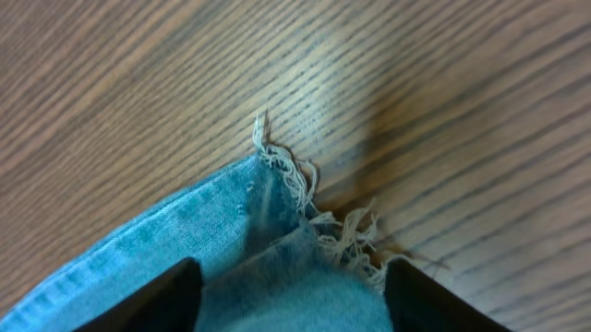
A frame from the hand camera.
From the wrist camera view, how far is the denim from the fingertips? I need it in centimetres. Digits only.
4.9
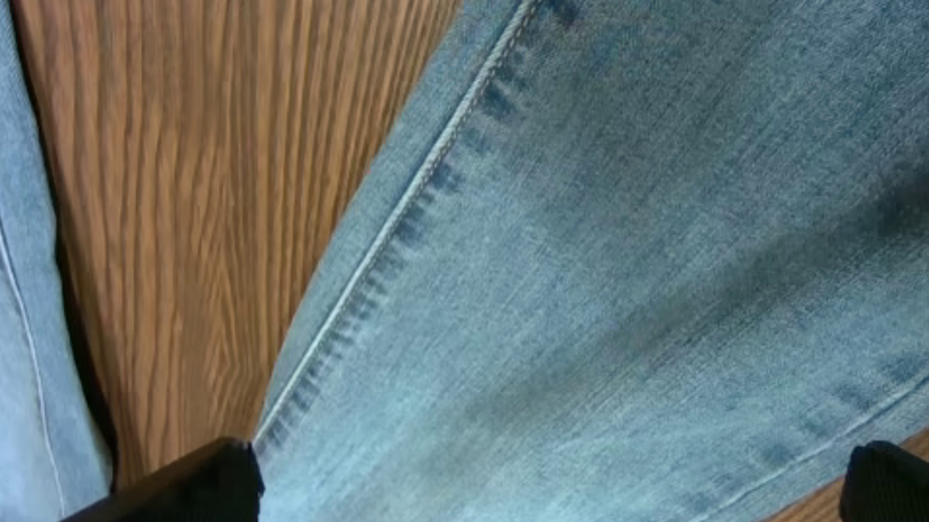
From the wrist camera view, how far is the denim at pixel (770, 183) from the fingertips? I need it in centimetres. Digits only.
8.5
